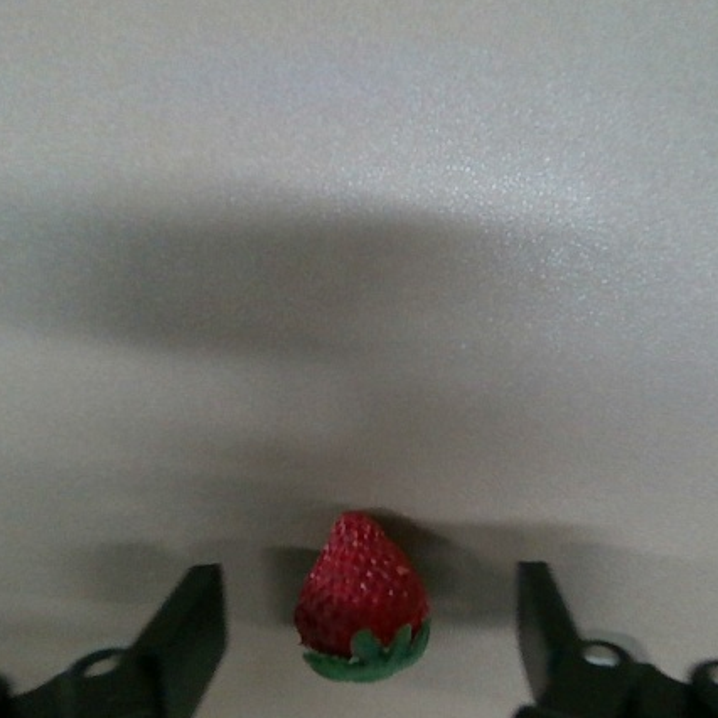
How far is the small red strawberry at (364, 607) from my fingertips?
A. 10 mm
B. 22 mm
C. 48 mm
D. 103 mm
B
